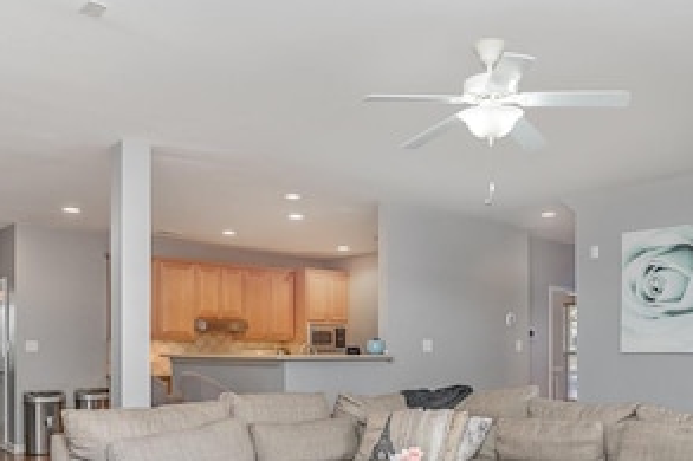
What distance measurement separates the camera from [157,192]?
6471mm

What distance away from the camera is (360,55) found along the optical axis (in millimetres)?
3442

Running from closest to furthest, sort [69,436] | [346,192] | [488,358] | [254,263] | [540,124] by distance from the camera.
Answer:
[69,436] → [540,124] → [346,192] → [488,358] → [254,263]

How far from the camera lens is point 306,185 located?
243 inches

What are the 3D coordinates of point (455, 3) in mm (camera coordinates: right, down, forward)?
(438, -871, 2916)

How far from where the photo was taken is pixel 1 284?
341 inches

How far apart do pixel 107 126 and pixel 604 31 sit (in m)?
3.00

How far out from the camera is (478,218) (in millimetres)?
7663

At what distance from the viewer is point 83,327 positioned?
28.1ft

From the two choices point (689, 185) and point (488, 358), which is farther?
point (488, 358)

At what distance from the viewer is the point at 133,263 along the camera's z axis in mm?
4741

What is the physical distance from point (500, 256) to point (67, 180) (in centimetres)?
447

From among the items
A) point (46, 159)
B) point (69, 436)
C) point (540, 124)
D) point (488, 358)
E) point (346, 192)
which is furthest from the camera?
point (488, 358)

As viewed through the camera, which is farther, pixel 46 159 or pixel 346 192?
pixel 346 192

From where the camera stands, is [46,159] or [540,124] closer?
[540,124]

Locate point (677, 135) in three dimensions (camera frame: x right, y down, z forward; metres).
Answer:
(2.15, -0.59, 4.57)

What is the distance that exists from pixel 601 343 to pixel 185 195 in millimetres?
3937

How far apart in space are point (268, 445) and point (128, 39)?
2.23 metres

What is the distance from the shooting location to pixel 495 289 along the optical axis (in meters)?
7.79

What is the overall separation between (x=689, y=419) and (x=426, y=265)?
3693 mm

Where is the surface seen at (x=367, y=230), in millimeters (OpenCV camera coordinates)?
(268, 37, 8269)

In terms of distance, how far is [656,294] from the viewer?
18.8 ft

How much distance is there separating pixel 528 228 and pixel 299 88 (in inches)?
199
